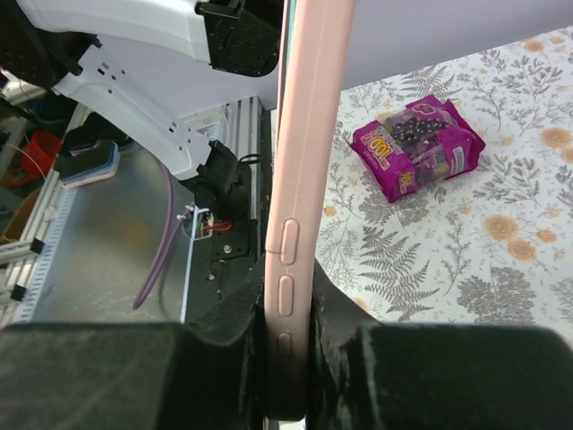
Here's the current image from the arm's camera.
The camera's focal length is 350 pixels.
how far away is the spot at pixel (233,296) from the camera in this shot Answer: 0.098 meters.
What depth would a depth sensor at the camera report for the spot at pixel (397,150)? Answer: 0.515 meters.
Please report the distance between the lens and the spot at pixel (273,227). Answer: 0.084 meters.
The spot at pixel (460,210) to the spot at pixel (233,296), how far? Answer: 0.502 meters.
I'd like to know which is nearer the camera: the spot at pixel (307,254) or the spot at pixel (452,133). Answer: The spot at pixel (307,254).
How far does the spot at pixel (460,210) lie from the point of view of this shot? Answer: 0.519 meters.
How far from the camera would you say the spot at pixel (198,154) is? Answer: 0.502 meters.
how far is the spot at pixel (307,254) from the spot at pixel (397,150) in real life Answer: 0.469 meters.
